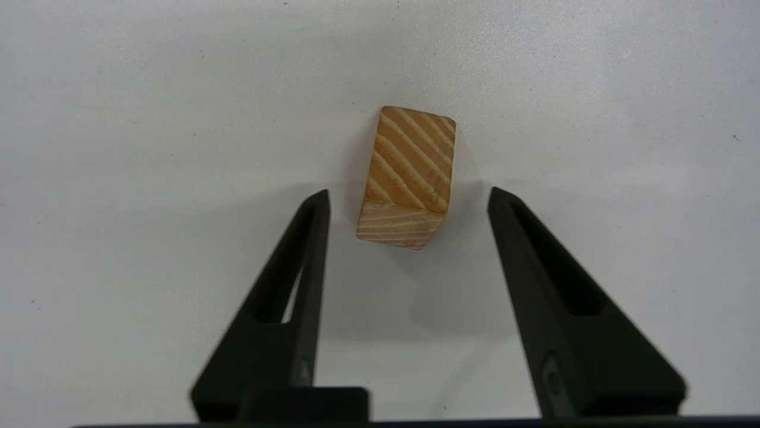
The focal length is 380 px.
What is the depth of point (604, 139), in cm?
12.9
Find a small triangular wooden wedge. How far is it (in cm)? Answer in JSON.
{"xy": [408, 172], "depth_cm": 11.6}
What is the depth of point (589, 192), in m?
0.14
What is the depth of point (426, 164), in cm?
11.7
